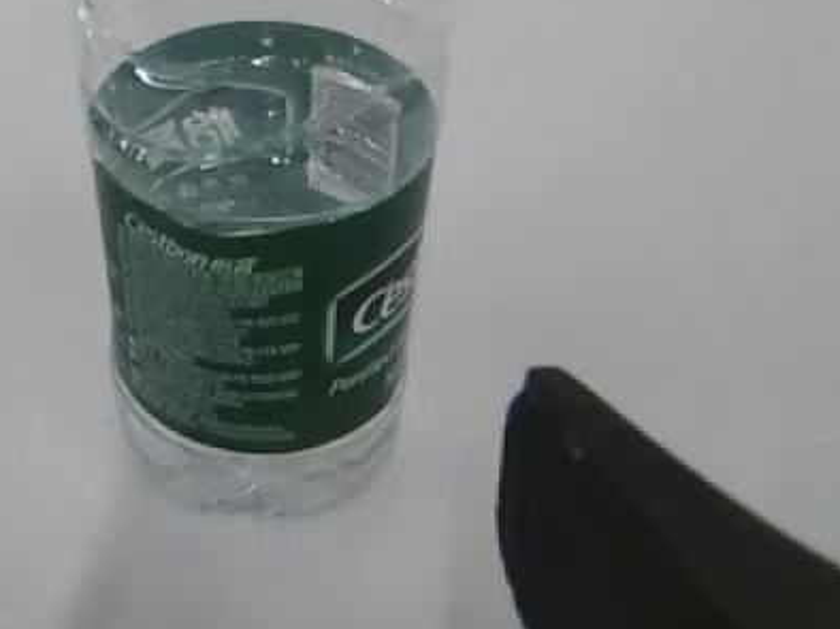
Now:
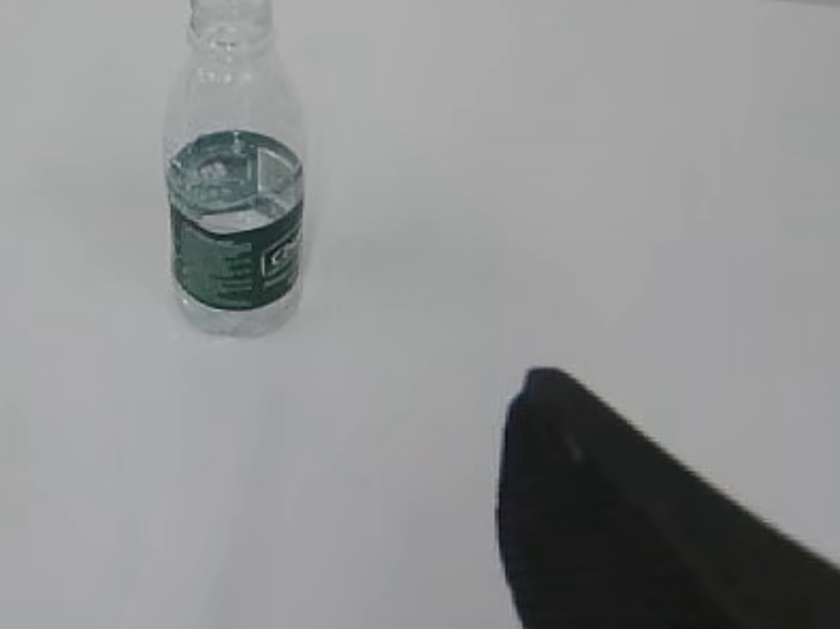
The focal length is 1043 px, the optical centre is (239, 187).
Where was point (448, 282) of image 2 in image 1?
[719, 392]
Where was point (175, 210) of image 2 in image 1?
[108, 186]
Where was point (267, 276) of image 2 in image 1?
[339, 363]
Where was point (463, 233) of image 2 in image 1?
[723, 293]
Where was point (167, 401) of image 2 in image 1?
out of view
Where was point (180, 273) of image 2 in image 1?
[125, 358]
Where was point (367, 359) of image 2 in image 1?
hidden
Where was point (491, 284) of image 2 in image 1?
[814, 397]
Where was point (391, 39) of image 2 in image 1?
out of view
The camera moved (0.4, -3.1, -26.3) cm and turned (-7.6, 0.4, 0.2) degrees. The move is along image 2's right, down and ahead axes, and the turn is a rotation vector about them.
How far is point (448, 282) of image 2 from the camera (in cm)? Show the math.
Match in image 1: (719, 392)
Lens distortion: small
Corrected for the turn = (719, 392) rotated by (7.6, -0.4, -0.2) degrees = (703, 249)
Parallax in x = 703 - 448 = 255 px
Pixels from centre = 703 - 239 = 464 px
Depth = (focal length * move right - pixels from centre * move ahead) / parallax = (1043 * 0.4 - 464 * (-26.3)) / 255 = (417.2 - (-12203.2)) / 255 = 12620.4 / 255 = 49.5 cm
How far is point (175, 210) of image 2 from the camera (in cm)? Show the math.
Match in image 1: (108, 186)
Lens distortion: small
Corrected for the turn = (108, 186) rotated by (7.6, -0.4, -0.2) degrees = (99, 47)
Parallax in y = 47 - 210 = -163 px
Pixels from centre = 47 - 187 = -140 px
Depth = (focal length * move down - pixels from centre * move ahead) / parallax = (1043 * (-3.1) - (-140) * (-26.3)) / (-163) = (-3233.3 - 3682) / (-163) = -6915.3 / (-163) = 42.4 cm
